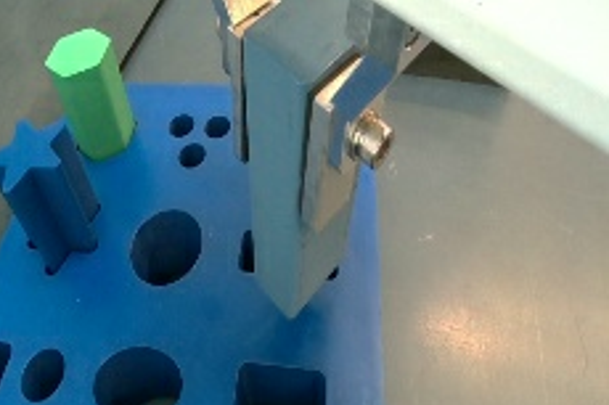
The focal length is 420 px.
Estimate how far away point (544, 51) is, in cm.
6.1
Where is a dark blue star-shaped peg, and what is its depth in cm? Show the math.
Pixel: (43, 178)
Edge pixels: (14, 210), (83, 170)
Span in pixels = sqrt((83 - 14)**2 + (210 - 170)**2) = 80 px
Real span ~ 4.3 cm
Distance = focal length * real span / span in pixels = 420 * 4.3 / 80 = 22.6 cm
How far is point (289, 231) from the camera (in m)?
0.160
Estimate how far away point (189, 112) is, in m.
0.303
